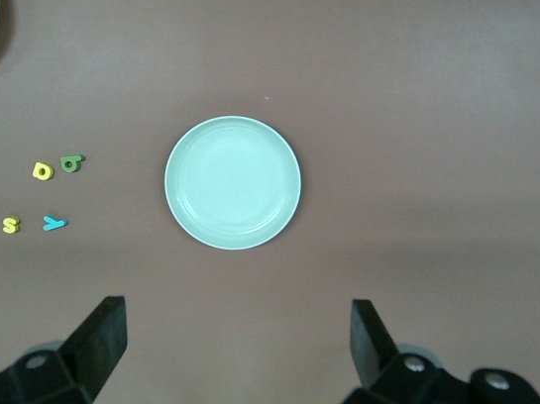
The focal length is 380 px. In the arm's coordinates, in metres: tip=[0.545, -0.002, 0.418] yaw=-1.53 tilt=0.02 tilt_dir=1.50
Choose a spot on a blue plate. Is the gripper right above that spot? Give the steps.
Blue plate: at (232, 170)
Where the gripper would land: (263, 176)
Gap right in the image: about -0.047 m
Gap up in the image: about 0.009 m
Image right, in the arm's axes = (cos(yaw), sin(yaw)) = (cos(-1.53), sin(-1.53)) = (0.041, -0.999)
Image up, in the arm's axes = (-sin(yaw), cos(yaw)) = (0.999, 0.041)
Move = gap right * image right + gap up * image up = -0.047 * (0.041, -0.999) + 0.009 * (0.999, 0.041) = (0.007, 0.047) m
New position = tip + move = (0.545, -0.002) + (0.007, 0.047) = (0.552, 0.045) m
Length of the move = sqrt(0.007^2 + 0.047^2) = 0.048 m
Lined up (within 0.02 m)? 0.048 >= 0.02, so no
